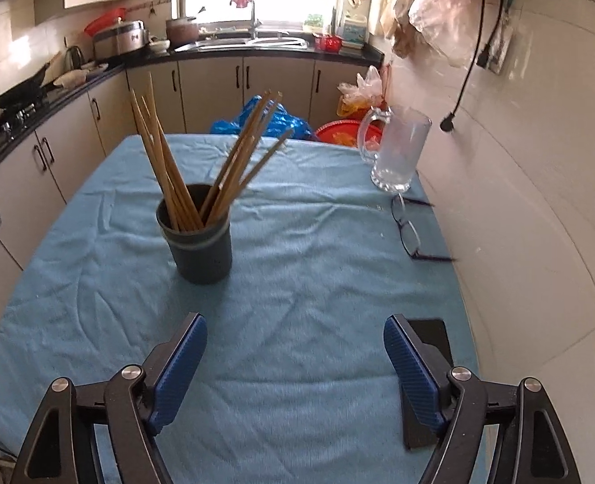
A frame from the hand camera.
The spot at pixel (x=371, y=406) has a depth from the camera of 25 cm.
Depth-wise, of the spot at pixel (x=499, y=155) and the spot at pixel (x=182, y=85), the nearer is the spot at pixel (x=499, y=155).
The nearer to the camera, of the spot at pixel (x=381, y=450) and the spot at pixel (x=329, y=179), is the spot at pixel (x=381, y=450).
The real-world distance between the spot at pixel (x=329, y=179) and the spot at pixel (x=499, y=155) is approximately 35 cm.
